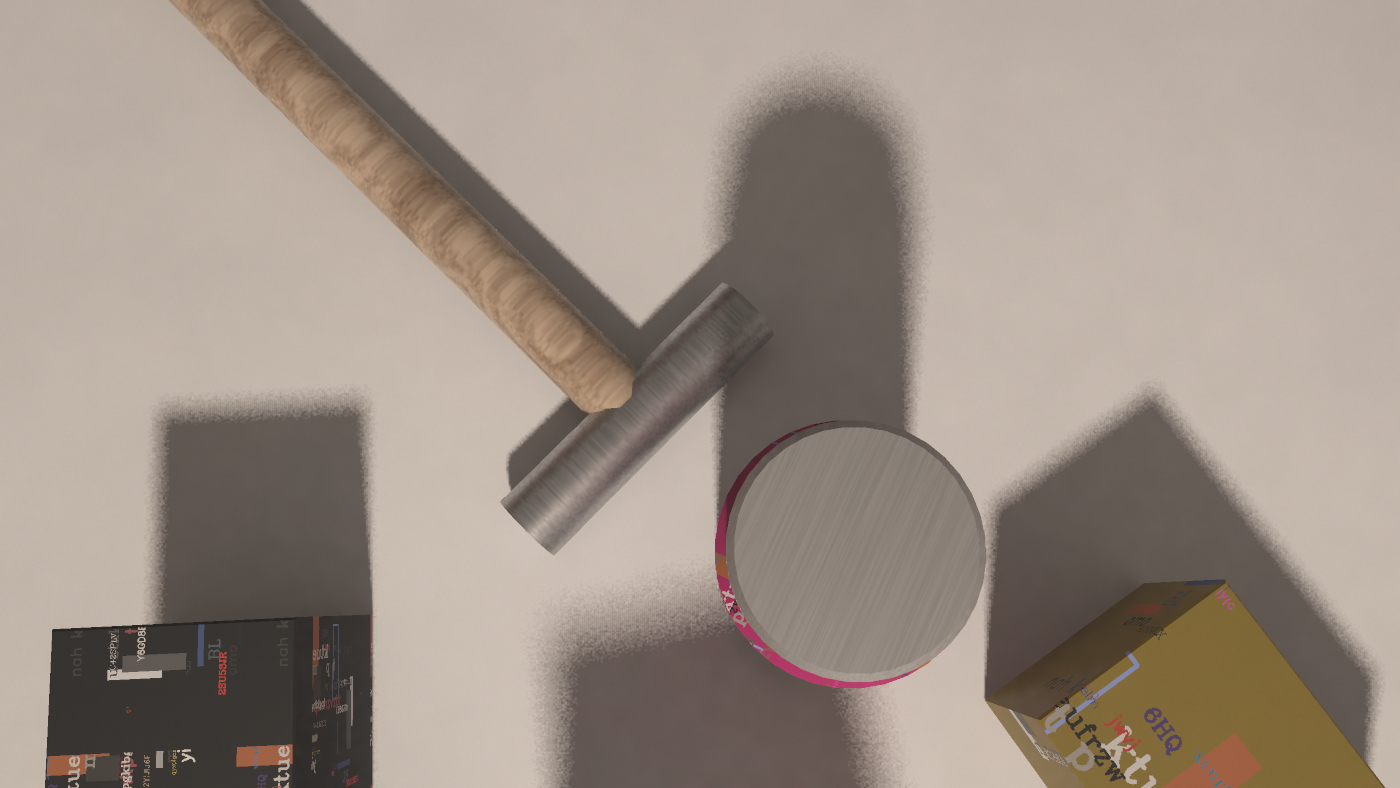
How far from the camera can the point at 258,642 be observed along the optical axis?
0.344 metres

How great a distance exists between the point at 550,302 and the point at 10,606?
22.3 cm

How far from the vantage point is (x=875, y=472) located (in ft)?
0.939

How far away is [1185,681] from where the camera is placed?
34.6 cm

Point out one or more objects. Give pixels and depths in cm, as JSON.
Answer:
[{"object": "jar", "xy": [850, 553], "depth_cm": 28.3}]

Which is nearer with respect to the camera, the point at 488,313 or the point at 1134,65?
the point at 488,313

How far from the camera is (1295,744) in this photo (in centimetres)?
34.2

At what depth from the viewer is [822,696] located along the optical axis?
0.414m

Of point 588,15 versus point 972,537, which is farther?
point 588,15

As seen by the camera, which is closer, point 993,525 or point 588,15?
point 993,525

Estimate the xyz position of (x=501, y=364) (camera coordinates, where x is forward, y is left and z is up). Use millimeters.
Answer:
(437, 73, 11)

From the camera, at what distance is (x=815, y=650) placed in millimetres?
279

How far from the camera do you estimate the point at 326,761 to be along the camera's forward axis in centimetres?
36.5

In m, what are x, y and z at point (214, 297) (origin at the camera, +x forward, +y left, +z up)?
(0.443, 0.182, 0.036)

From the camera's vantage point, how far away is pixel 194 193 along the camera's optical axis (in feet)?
1.477

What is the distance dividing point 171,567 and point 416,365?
0.113 metres

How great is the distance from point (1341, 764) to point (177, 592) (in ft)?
1.258
